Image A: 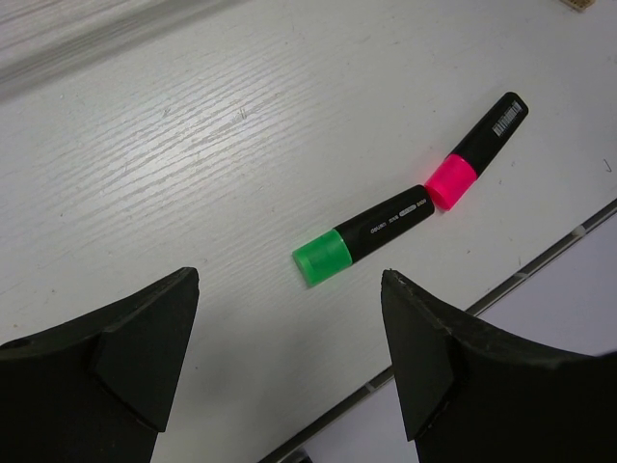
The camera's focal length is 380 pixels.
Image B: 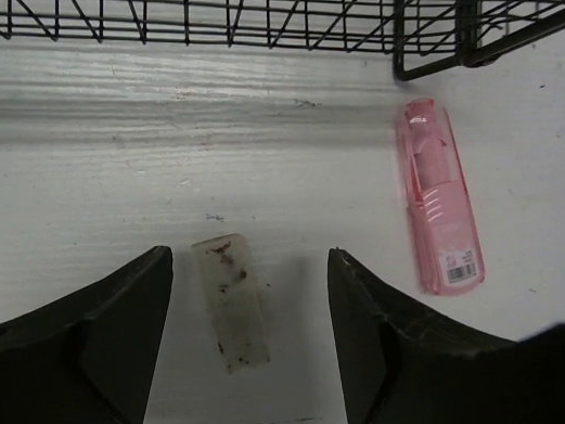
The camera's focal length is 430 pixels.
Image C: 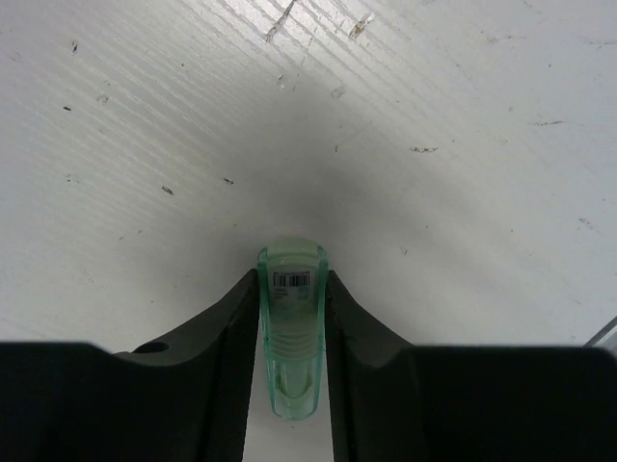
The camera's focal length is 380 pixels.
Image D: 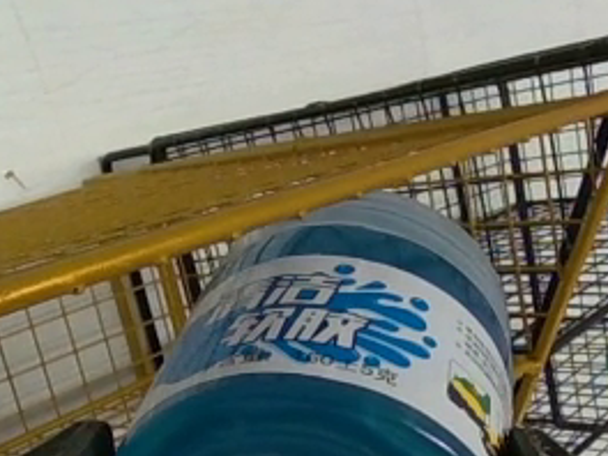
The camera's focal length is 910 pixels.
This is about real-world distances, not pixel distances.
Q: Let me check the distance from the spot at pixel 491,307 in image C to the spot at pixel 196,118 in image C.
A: The direct distance between the spot at pixel 491,307 in image C and the spot at pixel 196,118 in image C works out to 14.0 centimeters.
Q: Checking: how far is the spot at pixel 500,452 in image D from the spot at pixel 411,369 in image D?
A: The straight-line distance between the spot at pixel 500,452 in image D and the spot at pixel 411,369 in image D is 1.9 centimeters.
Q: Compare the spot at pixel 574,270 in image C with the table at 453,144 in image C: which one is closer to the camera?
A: Comparing the spot at pixel 574,270 in image C and the table at 453,144 in image C, the smaller distance from the camera belongs to the table at 453,144 in image C.
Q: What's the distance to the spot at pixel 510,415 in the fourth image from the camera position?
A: The spot at pixel 510,415 in the fourth image lies at roughly 14.7 centimeters from the camera.
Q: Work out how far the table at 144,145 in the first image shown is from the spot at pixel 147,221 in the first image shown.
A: The estimated distance from the spot at pixel 147,221 in the first image shown to the table at 144,145 in the first image shown is 4.7 centimeters.
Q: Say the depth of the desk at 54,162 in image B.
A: Looking through the camera, the desk at 54,162 in image B is about 16.1 centimeters away.
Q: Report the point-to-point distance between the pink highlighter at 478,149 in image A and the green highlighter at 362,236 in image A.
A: A straight line from the pink highlighter at 478,149 in image A to the green highlighter at 362,236 in image A would be 10.9 centimeters long.
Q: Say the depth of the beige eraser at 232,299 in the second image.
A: Relative to the camera, the beige eraser at 232,299 in the second image sits at a depth of 17.3 centimeters.
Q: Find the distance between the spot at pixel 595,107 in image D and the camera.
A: In camera coordinates, the spot at pixel 595,107 in image D has a depth of 20.4 centimeters.
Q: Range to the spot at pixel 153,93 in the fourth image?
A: The camera sees the spot at pixel 153,93 in the fourth image at a depth of 40.6 centimeters.
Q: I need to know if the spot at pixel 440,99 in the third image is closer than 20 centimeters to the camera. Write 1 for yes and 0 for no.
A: 1
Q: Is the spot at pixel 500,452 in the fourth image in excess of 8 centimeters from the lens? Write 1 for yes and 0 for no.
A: 1
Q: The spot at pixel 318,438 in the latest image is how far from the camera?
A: The camera is separated from the spot at pixel 318,438 in the latest image by 12.0 centimeters.
